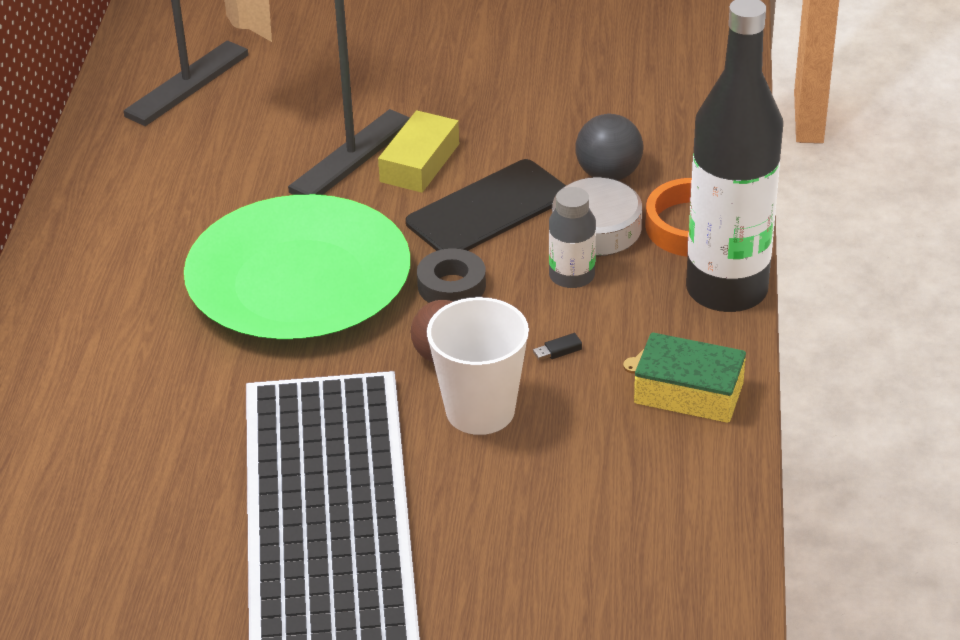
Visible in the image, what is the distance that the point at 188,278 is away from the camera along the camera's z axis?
72.88 inches

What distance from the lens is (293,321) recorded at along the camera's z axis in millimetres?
1832

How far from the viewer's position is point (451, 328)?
171.8 cm

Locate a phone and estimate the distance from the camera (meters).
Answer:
(486, 207), 1.946 meters

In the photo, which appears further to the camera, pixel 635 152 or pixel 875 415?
pixel 875 415

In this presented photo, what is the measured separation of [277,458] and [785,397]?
51.05 inches

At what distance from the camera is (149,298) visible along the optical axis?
6.128 feet

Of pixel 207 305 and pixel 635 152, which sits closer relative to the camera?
pixel 207 305

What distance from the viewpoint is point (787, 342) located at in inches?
115.03

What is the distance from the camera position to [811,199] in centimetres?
317.5

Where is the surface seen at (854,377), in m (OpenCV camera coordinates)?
(0.533, 0.082, 2.862)

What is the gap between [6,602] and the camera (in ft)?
5.22

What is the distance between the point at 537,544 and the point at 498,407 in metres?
0.14

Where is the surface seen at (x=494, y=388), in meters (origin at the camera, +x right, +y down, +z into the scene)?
(0.012, 0.057, 1.678)

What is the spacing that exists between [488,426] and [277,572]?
0.778ft

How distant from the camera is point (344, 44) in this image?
6.328 ft

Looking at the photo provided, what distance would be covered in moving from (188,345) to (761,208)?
0.53 m

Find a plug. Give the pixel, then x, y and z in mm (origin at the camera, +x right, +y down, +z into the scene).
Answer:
(558, 347), at (70, 24, 1788)
